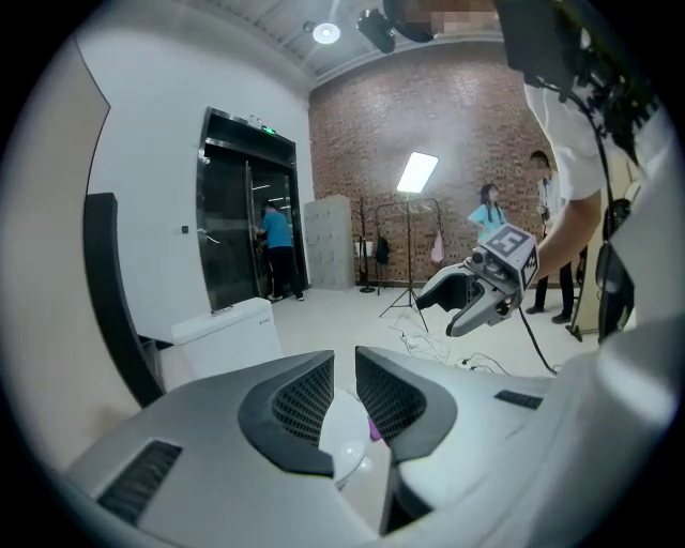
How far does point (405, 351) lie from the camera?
120.3 cm

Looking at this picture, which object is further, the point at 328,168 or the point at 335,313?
the point at 328,168

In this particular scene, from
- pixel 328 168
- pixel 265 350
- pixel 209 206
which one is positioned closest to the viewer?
pixel 265 350

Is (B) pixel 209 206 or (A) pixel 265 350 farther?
(B) pixel 209 206

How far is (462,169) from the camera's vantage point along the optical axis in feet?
6.624

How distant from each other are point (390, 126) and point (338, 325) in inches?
138.13

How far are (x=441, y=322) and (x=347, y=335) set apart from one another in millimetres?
1012

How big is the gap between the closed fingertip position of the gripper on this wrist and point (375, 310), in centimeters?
207.6

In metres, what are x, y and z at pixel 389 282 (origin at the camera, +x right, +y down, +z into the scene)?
(0.834, 0.215, 3.018)

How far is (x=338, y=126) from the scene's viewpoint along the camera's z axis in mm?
2846

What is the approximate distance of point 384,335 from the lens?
1.491 meters

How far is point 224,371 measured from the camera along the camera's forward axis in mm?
409

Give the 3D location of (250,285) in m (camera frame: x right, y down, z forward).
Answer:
(-1.555, 0.240, 2.451)

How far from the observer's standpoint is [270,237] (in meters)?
2.525

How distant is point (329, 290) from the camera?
319.2 cm

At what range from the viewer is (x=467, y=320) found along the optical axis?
0.554ft

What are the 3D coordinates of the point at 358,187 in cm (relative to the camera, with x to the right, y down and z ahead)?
(25.0, -162.7, 296.5)

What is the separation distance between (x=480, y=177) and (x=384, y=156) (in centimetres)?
167.7

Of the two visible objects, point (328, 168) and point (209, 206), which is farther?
point (328, 168)

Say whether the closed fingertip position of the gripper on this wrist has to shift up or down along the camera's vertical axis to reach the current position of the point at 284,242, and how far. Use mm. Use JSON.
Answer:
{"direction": "up", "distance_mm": 531}

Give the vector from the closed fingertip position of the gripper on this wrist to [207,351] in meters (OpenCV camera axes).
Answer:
(-0.425, 0.192, 0.261)

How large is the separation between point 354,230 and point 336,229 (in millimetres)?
434

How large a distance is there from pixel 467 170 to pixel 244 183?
362.1 cm

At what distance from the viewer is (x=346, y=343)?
1448mm

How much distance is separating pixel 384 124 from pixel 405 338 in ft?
11.708

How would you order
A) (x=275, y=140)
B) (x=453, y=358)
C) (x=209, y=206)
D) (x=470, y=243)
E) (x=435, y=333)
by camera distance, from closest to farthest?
(x=453, y=358) < (x=435, y=333) < (x=209, y=206) < (x=470, y=243) < (x=275, y=140)

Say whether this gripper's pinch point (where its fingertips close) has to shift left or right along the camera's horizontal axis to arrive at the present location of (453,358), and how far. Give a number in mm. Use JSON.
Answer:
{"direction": "right", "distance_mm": 811}
